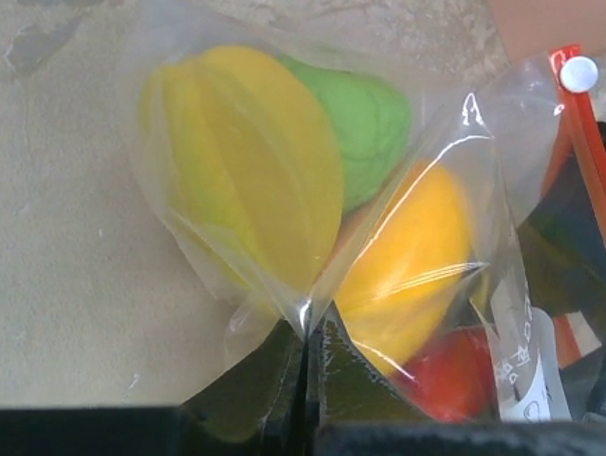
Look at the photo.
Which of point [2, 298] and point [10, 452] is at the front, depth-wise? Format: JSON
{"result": "point [10, 452]"}

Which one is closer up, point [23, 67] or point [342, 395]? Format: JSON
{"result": "point [342, 395]"}

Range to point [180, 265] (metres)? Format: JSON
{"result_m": 0.232}

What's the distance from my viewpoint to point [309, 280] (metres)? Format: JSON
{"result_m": 0.152}

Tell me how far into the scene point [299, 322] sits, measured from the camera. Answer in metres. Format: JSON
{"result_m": 0.125}

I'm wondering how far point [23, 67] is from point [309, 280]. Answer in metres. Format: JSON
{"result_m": 0.145}

